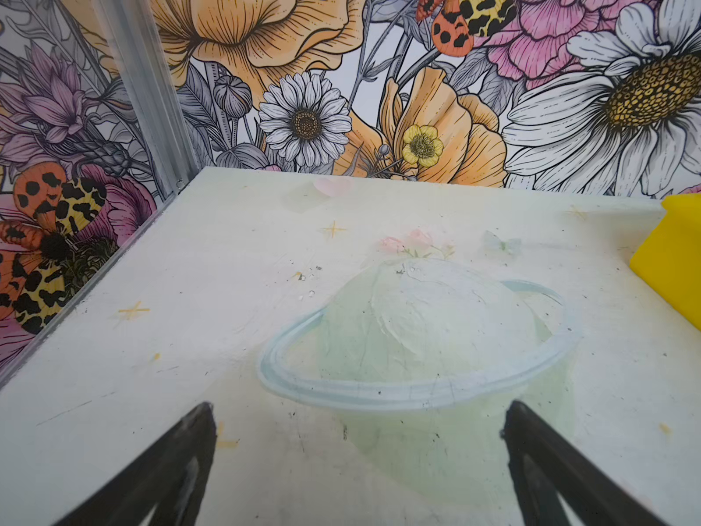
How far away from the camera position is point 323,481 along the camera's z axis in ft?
0.575

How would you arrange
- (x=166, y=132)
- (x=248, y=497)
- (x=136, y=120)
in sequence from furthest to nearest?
(x=166, y=132) > (x=136, y=120) > (x=248, y=497)

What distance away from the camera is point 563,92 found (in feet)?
1.174

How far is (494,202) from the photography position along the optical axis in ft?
1.286

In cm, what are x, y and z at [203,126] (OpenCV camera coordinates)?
(-20.9, -18.3, 42.7)

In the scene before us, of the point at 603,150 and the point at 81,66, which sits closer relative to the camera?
the point at 81,66

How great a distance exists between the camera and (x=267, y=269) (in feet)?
0.976

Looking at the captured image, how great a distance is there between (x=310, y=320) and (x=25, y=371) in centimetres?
20.0

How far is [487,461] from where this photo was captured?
0.599 feet

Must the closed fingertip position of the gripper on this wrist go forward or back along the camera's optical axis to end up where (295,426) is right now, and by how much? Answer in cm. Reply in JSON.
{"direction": "forward", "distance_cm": 10.1}

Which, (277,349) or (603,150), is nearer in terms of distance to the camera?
(277,349)

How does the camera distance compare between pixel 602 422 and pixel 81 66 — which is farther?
pixel 81 66

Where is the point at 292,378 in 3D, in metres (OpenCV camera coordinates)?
(-0.042, 0.078, 0.220)

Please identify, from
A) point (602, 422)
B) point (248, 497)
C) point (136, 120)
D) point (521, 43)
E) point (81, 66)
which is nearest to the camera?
point (248, 497)

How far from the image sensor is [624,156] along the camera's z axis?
1.313 ft

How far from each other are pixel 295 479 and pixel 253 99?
40.6 cm

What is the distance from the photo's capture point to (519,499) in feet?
0.293

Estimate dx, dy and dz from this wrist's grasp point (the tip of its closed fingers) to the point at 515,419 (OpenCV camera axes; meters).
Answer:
(0.048, -0.003, -0.005)

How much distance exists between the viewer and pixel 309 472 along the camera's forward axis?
17.8cm

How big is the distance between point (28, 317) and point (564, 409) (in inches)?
17.76

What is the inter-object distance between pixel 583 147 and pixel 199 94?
1.759ft

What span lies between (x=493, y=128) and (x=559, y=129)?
3.53 inches

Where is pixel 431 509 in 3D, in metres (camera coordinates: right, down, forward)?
(0.046, 0.128, 0.166)

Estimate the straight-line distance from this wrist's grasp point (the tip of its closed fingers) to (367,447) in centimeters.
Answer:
11.1

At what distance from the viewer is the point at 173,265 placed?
297 mm

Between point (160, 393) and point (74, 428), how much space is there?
0.047 m

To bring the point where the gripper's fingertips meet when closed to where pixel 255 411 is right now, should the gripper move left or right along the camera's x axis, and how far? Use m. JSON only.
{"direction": "left", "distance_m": 0.066}
